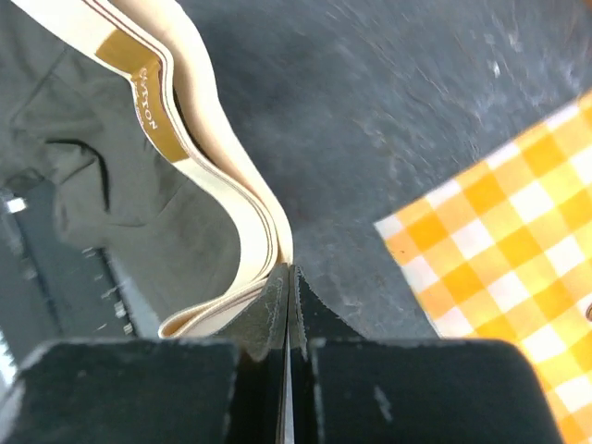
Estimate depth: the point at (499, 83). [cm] roughly 28.0 centimeters
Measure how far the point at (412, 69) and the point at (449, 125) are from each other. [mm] roughly 52 millimeters
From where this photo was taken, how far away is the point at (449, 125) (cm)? roughly 28.4 centimeters
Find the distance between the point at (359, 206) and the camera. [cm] roughly 29.4 centimeters
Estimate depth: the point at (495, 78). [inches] roughly 11.0 inches
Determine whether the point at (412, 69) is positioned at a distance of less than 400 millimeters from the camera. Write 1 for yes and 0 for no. 1
